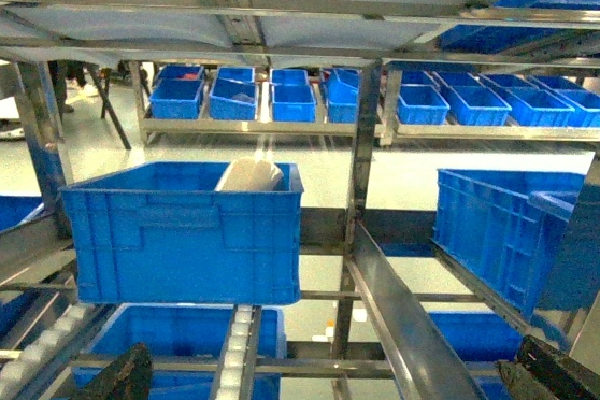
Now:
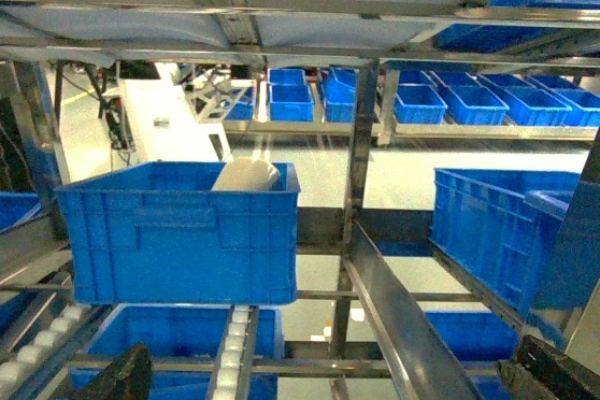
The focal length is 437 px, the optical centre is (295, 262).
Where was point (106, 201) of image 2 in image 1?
[110, 201]
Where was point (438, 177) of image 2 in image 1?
[441, 178]
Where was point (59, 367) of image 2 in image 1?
[63, 366]
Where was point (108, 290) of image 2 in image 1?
[111, 290]
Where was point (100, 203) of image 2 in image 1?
[104, 203]
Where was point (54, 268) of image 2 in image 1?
[57, 267]
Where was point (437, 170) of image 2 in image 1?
[440, 171]
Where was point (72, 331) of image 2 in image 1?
[76, 330]
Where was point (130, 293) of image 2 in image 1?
[133, 292]
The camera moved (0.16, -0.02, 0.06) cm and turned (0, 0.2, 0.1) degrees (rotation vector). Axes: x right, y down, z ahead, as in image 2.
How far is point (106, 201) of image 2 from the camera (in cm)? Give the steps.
In image 1: (110, 201)
Lens distortion: small
Without the rotation = (110, 201) rotated by (0, -0.2, -0.1) degrees = (108, 201)
Shift in x = 108 - 106 = 2 px, too small to triangulate
Depth ≈ 55.9 cm
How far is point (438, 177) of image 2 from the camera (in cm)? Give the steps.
In image 1: (441, 178)
Lens distortion: small
Without the rotation = (441, 178) rotated by (0, -0.2, -0.1) degrees = (439, 178)
Shift in x = 439 - 438 = 1 px, too small to triangulate
Depth ≈ 93.8 cm
